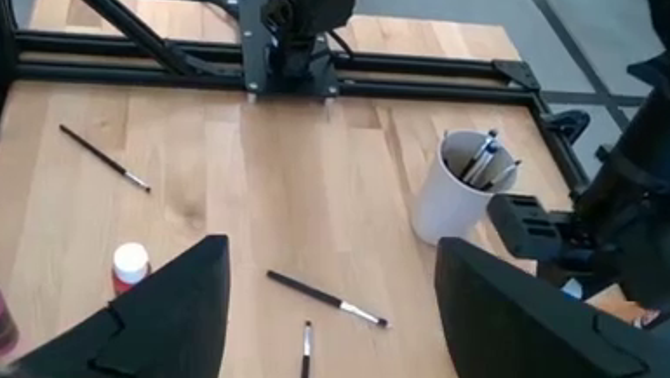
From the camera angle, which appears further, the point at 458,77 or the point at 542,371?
the point at 458,77

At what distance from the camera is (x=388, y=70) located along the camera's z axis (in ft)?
2.707

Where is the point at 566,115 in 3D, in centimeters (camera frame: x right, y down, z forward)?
(32.3, -10.3, 81.7)

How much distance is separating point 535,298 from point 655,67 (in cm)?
36.4

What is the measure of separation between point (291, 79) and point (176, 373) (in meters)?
0.694

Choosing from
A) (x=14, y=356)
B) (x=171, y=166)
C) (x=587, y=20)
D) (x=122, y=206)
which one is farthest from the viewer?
(x=587, y=20)

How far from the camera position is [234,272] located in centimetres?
57.9

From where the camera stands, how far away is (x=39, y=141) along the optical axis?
0.615 m

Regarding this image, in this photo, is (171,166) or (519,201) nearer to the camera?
(519,201)

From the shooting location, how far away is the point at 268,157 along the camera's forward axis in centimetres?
68.3

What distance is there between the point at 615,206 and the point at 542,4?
2.644m

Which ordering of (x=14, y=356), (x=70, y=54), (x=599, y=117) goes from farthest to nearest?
(x=599, y=117), (x=70, y=54), (x=14, y=356)

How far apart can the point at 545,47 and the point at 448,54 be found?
6.095ft

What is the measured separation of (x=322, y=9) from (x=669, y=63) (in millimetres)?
372

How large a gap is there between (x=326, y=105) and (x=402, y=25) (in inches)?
9.84

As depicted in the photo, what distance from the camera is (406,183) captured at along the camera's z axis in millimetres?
711

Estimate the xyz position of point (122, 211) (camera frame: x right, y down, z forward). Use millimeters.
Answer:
(-228, 24, 588)

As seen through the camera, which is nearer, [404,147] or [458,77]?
[404,147]

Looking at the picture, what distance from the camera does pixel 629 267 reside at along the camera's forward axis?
0.408 metres

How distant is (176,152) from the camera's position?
0.652m

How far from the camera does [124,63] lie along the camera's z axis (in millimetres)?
704

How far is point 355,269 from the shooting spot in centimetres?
61.7

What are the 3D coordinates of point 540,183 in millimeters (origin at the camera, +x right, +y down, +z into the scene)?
(268, -8, 767)
